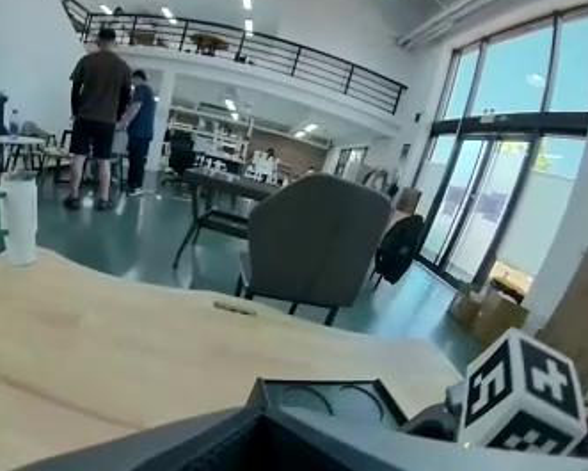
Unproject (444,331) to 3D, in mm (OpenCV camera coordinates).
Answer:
(1396, 829, 2221)

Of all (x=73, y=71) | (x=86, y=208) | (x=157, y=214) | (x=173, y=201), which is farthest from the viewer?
(x=173, y=201)

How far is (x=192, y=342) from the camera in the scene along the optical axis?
1.584 feet

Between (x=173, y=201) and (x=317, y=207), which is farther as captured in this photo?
(x=173, y=201)

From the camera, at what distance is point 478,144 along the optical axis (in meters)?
3.905

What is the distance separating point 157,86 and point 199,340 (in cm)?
648.1

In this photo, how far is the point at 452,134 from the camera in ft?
14.659

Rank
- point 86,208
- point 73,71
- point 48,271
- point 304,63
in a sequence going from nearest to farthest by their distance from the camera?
point 48,271, point 73,71, point 86,208, point 304,63

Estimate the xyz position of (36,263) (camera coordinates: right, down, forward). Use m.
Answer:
(-0.661, 0.052, 0.507)

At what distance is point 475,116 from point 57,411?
543.8 centimetres

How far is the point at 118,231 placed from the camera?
6.446 ft

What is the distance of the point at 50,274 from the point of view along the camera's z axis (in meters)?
0.495

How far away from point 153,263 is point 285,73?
5152 mm

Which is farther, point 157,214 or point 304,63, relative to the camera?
point 304,63

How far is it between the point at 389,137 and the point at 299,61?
8.396ft

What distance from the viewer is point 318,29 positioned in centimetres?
517.3

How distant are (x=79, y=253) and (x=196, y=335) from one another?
5.102 feet

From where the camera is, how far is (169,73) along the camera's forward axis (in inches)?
191.94

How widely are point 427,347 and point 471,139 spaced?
4.564m

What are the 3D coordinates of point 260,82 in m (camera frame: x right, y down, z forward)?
(-0.619, -3.156, 5.212)

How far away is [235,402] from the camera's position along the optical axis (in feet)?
1.237

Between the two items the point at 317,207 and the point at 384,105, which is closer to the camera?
the point at 317,207

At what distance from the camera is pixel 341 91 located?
5593mm
